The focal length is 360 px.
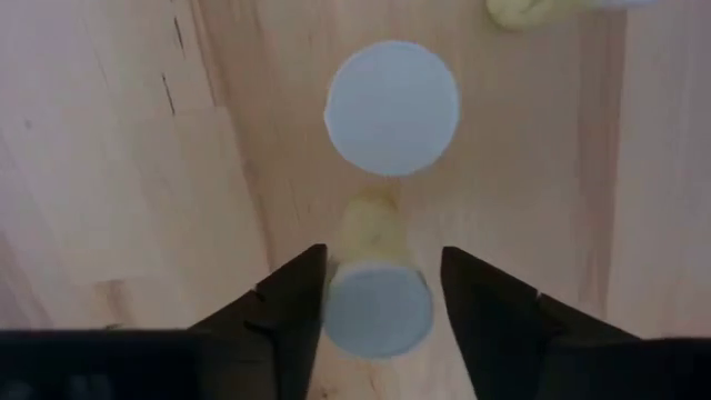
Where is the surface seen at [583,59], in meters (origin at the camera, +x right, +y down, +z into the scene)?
(0.078, -0.050, 0.123)

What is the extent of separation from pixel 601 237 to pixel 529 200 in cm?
3.5

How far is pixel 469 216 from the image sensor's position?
0.464ft

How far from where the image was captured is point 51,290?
6.11 inches

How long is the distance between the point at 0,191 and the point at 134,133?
0.206 ft

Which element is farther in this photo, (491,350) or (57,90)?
(57,90)

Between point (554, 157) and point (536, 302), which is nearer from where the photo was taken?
point (536, 302)

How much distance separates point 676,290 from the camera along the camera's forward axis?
0.495ft

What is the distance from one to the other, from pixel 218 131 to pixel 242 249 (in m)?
0.048

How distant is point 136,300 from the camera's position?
0.156 m

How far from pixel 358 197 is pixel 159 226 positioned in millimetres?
82

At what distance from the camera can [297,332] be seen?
0.071 m

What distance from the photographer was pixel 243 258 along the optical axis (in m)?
0.149

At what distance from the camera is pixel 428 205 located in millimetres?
140

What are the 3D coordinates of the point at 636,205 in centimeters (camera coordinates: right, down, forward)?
(10.9, 0.1, 13.9)

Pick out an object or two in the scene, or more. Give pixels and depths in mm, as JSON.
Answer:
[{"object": "small white-capped medicine bottle", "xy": [378, 311], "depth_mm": 81}]

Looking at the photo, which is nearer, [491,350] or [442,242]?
[491,350]

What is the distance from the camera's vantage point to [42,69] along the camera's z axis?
12.8 cm
